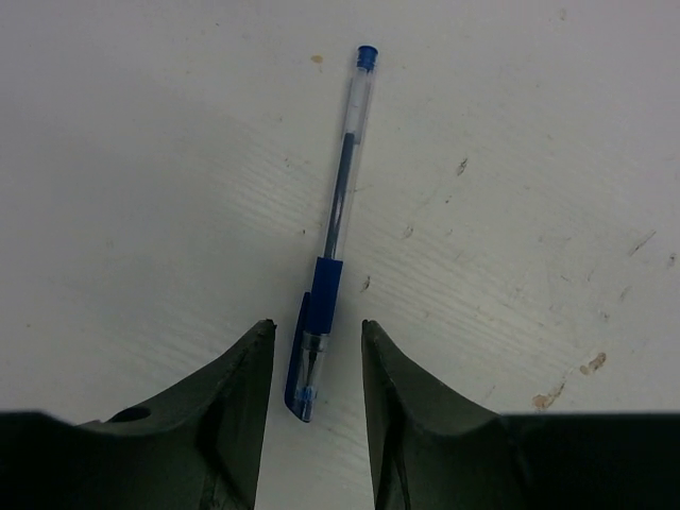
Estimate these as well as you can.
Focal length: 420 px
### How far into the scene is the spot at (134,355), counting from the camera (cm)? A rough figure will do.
That's 16 centimeters.

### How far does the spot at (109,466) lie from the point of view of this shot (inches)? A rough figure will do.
2 inches.

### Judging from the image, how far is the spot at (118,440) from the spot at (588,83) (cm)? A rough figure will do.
My estimate is 20 centimeters.

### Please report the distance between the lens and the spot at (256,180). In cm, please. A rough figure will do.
Looks like 16 centimeters.

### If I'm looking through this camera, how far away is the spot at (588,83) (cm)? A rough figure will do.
That's 17 centimeters.

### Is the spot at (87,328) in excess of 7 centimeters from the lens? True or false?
true

